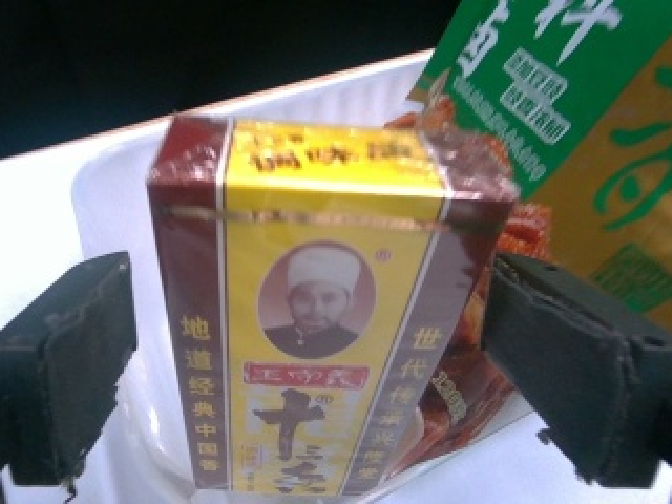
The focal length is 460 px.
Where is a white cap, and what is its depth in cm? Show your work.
Position in the image: (322, 263)
Endpoints: (288, 266), (357, 271)
Span in pixels = sqrt((357 - 288)^2 + (271 - 266)^2) = 69 px
Actual span ≈ 1.3 cm
Depth = focal length * actual span / span in pixels = 460 * 1.3 / 69 = 8.7 cm
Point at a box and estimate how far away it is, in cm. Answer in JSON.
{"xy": [328, 225], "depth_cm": 8.4}
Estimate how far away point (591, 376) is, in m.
0.067
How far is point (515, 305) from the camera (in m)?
0.083
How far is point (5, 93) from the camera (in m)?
0.997
